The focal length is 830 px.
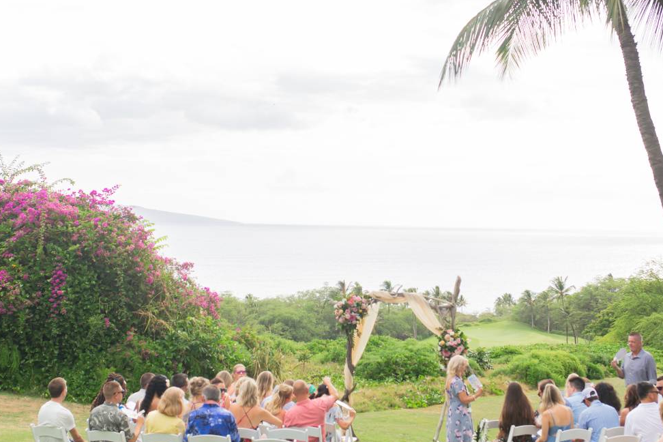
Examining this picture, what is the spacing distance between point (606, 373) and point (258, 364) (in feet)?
37.2

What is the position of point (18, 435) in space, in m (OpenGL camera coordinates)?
(-4.40, -3.01, -11.70)

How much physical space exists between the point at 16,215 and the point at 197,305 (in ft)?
13.0

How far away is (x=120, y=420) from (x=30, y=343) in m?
8.30

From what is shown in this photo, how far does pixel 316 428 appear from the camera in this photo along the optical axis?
865cm

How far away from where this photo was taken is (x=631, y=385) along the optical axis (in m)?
9.72

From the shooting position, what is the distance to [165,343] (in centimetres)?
1614

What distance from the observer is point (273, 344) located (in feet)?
72.4

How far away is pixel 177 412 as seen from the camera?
25.9 ft

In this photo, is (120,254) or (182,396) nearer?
(182,396)

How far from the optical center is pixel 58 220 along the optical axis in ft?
51.5

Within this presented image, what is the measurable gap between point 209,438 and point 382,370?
14504 millimetres

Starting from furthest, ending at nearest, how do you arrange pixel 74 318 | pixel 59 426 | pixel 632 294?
pixel 632 294
pixel 74 318
pixel 59 426

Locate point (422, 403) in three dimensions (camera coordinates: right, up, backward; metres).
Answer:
(1.90, -3.82, -17.56)

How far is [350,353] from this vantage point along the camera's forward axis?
48.8 feet

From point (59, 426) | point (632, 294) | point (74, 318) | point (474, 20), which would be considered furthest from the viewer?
point (632, 294)

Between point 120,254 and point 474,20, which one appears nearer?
point 474,20

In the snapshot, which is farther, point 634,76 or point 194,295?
point 194,295

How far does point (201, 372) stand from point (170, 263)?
7.65ft

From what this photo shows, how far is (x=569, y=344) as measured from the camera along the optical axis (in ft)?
99.3

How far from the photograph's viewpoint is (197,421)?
25.6 feet

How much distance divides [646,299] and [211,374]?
73.7ft

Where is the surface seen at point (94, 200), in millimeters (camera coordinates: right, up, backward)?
(-4738, 405, -16455)
